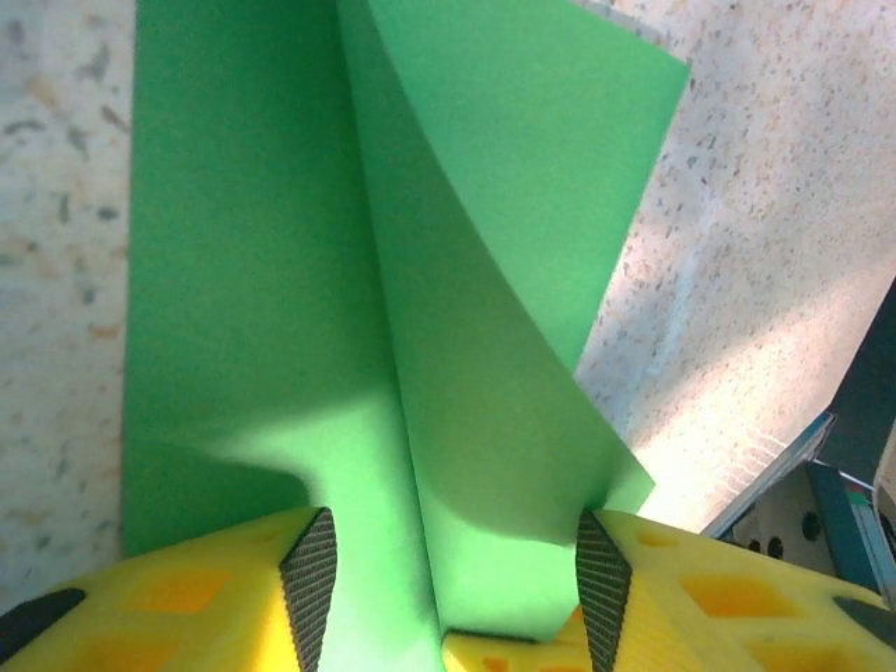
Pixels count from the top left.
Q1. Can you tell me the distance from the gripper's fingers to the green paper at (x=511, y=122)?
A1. 70 millimeters.

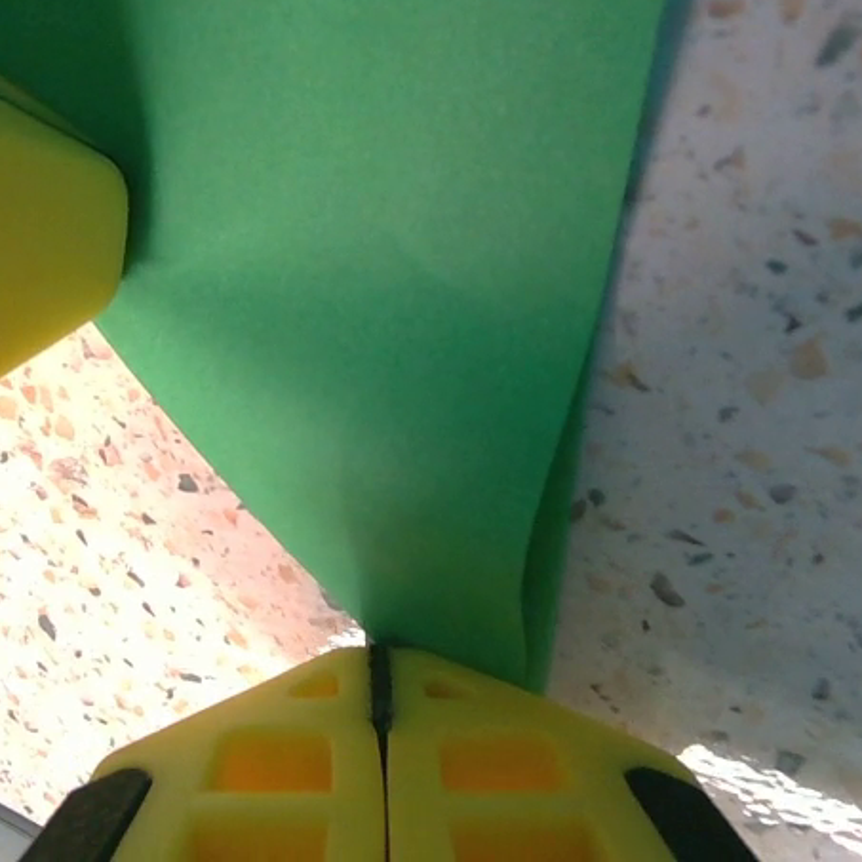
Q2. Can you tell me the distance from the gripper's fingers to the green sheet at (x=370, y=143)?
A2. 65 millimeters.

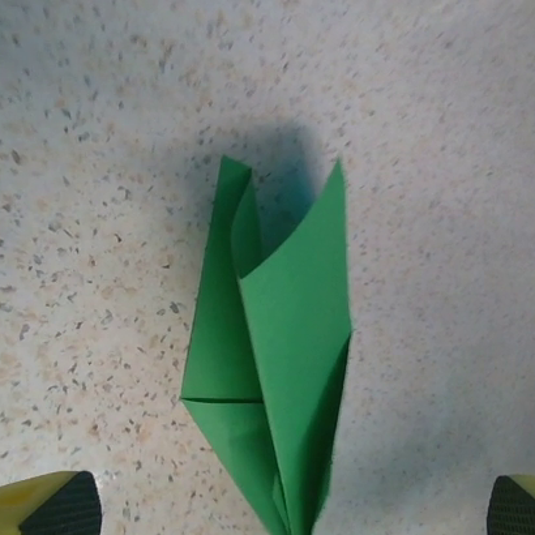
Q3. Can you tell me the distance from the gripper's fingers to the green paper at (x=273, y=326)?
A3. 101 millimeters.

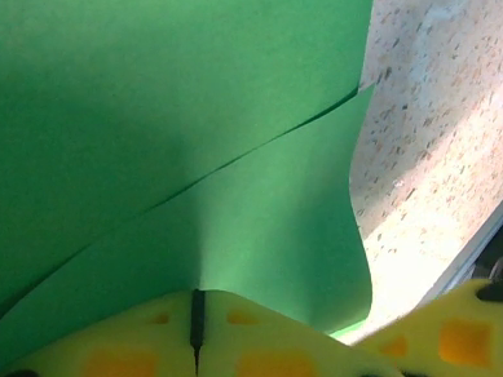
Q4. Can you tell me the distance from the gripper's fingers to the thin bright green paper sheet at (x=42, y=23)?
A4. 63 millimeters.

